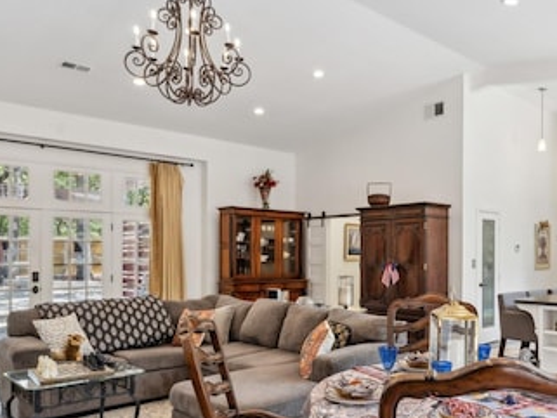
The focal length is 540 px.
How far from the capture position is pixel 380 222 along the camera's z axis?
7106mm

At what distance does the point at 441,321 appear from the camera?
6.65 ft

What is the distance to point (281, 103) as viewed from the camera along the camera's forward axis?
758 cm

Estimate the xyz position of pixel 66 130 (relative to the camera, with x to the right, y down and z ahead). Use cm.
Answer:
(-255, -93, 739)

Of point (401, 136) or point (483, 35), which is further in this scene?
point (401, 136)

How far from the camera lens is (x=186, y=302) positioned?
5977mm

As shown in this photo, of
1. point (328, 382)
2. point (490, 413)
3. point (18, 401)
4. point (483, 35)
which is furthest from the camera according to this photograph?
point (483, 35)

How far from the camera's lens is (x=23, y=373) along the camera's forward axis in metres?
3.95

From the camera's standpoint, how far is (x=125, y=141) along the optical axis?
25.7 feet

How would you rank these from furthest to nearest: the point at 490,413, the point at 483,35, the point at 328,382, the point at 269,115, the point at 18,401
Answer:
the point at 269,115 > the point at 483,35 > the point at 18,401 > the point at 328,382 > the point at 490,413

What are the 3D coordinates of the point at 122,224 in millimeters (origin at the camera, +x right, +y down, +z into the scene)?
(-2111, 254, 8059)

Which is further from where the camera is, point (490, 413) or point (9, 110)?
point (9, 110)

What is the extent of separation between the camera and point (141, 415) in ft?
14.6

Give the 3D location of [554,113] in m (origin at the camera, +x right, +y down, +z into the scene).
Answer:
(4.53, -1.57, 8.47)

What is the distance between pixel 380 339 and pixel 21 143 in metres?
5.33

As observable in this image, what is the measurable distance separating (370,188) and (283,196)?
1.92m

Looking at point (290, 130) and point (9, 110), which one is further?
point (290, 130)

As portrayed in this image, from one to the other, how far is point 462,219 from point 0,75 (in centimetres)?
537

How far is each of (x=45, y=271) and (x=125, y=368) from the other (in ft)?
13.2

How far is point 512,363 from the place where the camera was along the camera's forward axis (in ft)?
3.37

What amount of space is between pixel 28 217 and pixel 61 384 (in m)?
4.34

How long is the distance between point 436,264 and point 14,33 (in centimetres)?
504

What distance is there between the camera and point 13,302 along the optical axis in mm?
7205
